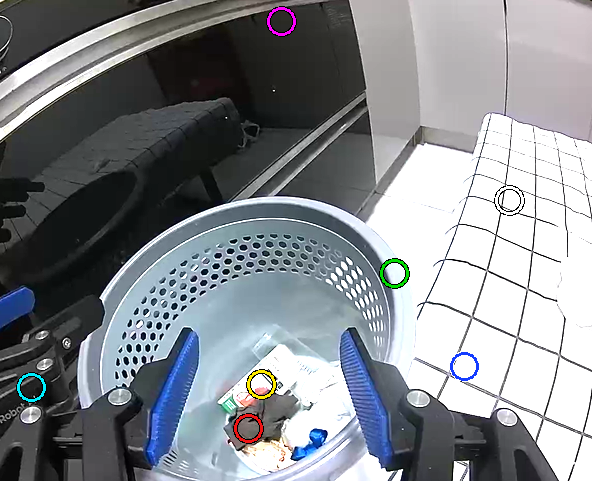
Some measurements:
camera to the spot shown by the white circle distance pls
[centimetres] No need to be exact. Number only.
27
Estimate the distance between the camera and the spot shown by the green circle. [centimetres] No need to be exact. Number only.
21
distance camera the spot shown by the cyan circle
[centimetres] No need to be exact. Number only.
7
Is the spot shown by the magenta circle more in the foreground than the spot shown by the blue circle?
nope
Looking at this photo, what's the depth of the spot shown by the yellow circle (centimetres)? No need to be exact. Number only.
39
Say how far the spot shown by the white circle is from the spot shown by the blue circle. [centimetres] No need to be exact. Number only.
20
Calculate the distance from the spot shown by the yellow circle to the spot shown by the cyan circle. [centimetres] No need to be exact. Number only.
35
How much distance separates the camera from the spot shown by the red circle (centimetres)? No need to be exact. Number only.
32
